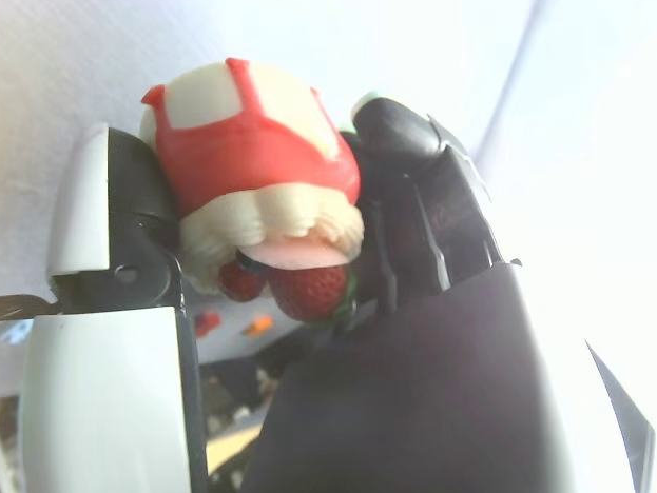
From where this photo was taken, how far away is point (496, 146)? 16 inches
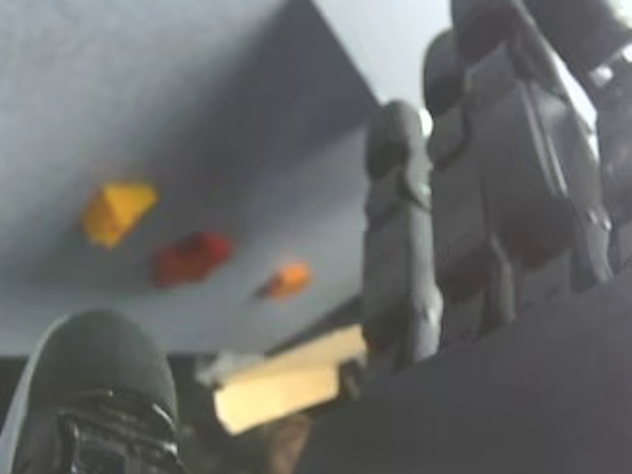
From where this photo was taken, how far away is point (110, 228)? 16 inches
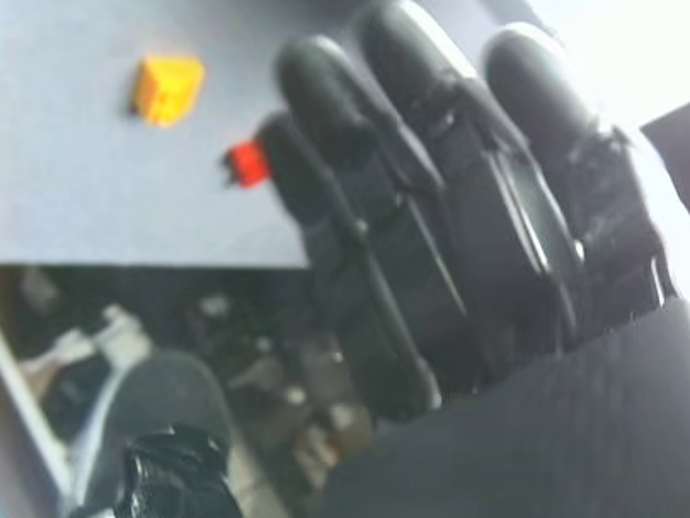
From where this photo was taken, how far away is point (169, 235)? 20 inches
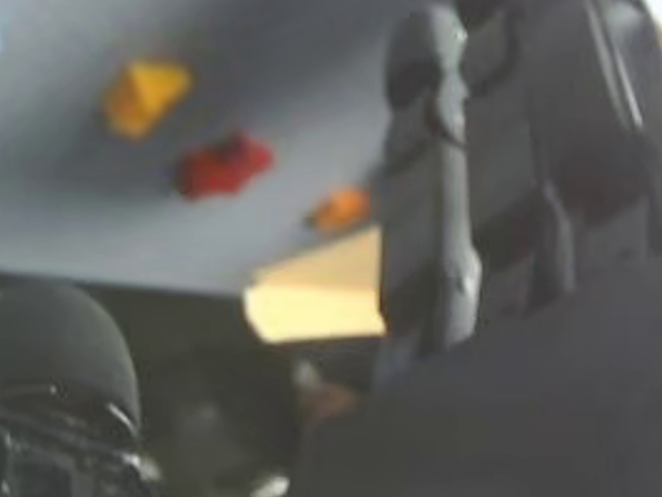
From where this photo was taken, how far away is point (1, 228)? 21 inches
